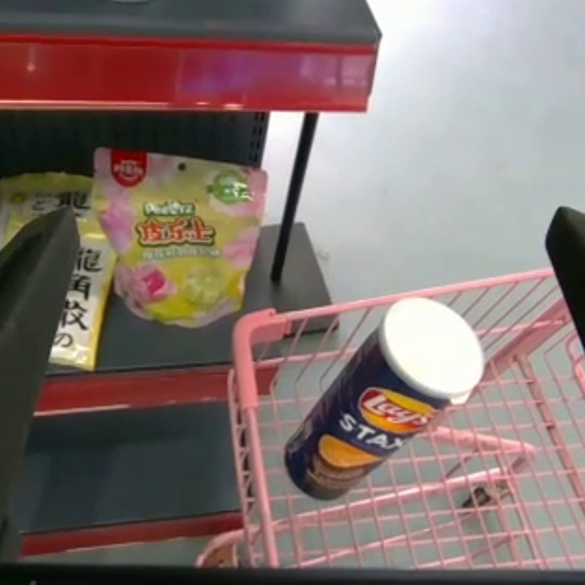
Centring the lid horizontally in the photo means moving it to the left.
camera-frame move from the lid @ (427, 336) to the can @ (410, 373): 15 mm left, 19 mm down and 17 mm back
